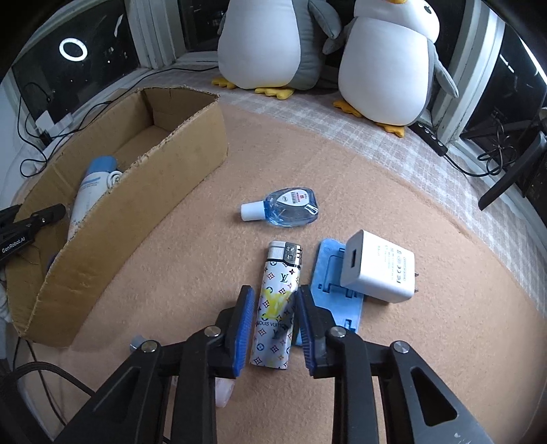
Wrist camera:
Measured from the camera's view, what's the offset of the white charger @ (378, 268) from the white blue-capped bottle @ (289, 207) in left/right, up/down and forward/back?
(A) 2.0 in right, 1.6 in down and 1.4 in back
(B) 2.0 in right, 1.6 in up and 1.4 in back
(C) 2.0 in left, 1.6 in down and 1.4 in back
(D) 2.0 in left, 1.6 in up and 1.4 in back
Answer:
(A) 2.0 in right, 1.6 in down and 1.4 in back
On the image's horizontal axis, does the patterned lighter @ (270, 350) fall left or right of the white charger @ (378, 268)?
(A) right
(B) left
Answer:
(B) left
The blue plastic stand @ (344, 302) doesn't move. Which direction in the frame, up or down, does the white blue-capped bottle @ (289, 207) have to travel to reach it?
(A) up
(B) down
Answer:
(B) down
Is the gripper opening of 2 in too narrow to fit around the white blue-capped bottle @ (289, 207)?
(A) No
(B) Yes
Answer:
(A) No
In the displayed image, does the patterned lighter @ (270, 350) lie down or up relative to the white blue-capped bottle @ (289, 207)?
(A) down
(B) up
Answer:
(A) down
